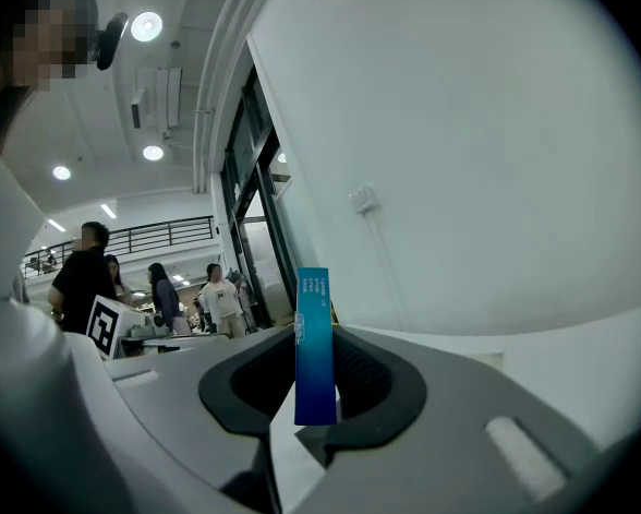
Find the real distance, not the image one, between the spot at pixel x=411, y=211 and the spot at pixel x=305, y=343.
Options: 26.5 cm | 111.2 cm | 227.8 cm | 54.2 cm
54.2 cm
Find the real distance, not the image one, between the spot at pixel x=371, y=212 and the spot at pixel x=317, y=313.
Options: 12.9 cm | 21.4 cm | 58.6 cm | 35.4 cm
58.6 cm
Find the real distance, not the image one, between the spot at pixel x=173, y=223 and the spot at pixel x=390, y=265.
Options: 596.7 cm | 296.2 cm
596.7 cm
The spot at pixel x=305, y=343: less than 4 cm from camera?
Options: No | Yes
No
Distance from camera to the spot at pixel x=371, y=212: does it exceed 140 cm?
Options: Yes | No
No
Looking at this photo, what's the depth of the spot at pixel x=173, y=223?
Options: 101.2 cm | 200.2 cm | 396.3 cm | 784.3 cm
396.3 cm
